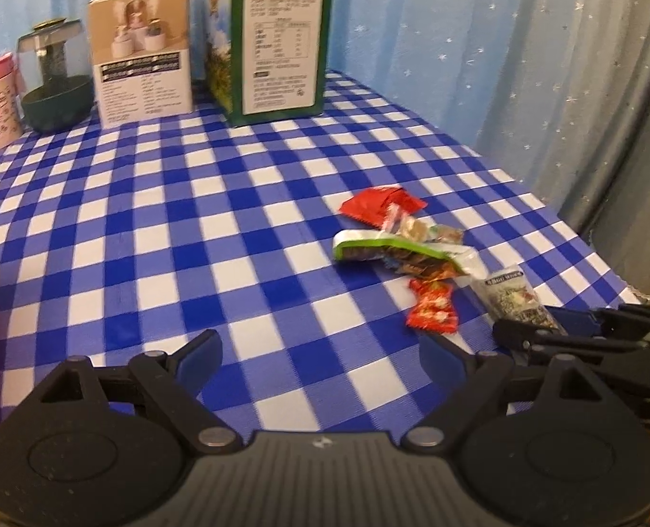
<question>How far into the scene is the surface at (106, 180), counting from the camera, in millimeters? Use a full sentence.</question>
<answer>The estimated depth of the surface at (106, 180) from the camera is 300 mm.</answer>
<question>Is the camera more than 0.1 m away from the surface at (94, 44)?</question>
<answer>Yes.</answer>
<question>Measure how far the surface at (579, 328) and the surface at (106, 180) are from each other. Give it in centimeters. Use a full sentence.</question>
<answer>A straight line from the surface at (579, 328) to the surface at (106, 180) would be 42 cm long.</answer>
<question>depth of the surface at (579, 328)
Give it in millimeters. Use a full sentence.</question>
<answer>The estimated depth of the surface at (579, 328) from the camera is 181 mm.</answer>
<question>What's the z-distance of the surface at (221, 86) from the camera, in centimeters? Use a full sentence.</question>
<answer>Along the camera's viewing axis, the surface at (221, 86) is 39 cm out.</answer>
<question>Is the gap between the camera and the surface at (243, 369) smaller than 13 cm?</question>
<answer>No.</answer>
